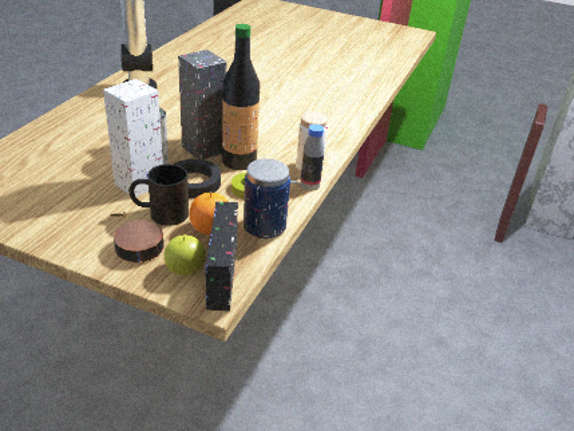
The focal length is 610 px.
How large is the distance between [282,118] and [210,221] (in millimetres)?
521

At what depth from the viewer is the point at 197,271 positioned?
40.35 inches

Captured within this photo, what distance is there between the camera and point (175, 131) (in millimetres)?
1434

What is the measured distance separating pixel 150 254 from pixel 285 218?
25.4 centimetres

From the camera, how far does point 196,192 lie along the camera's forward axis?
1215 millimetres

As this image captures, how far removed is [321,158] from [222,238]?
34.7cm

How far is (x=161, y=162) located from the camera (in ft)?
4.005

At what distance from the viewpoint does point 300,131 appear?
50.20 inches

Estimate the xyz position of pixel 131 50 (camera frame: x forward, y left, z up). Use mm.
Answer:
(1470, 375, 399)

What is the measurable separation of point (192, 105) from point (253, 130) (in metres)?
0.139

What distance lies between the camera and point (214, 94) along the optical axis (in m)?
1.270

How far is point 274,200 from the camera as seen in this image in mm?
1079

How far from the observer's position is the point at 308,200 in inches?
49.03

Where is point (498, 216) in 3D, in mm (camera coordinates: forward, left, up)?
(2421, -834, -1)
